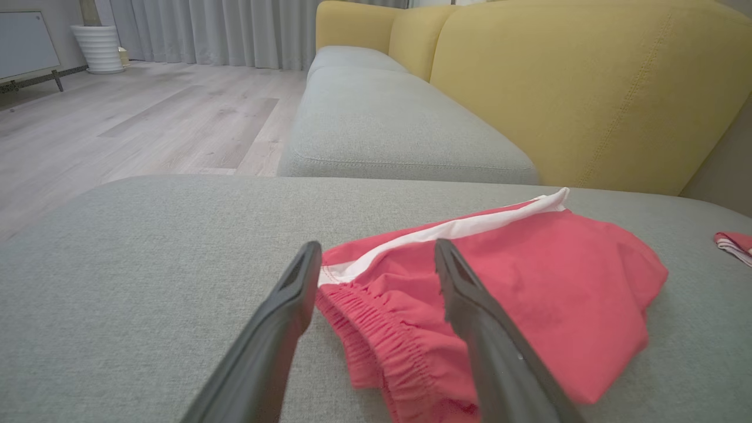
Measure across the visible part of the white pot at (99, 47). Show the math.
Real size ≈ 28.5 cm
Opposite edges: (82, 51), (118, 44)
Apparent size = sqrt((118 - 82)^2 + (51 - 44)^2) = 37 px
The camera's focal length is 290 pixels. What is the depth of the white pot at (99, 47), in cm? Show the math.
Depth = focal length * real size / apparent size = 290 * 28.5 / 37 = 223.4 cm
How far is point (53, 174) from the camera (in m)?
1.001
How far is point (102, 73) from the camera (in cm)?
237.7
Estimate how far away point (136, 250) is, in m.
0.241
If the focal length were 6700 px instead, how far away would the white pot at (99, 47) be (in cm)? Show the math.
Depth = focal length * real size / apparent size = 6700 * 28.5 / 37 = 5160.8 cm
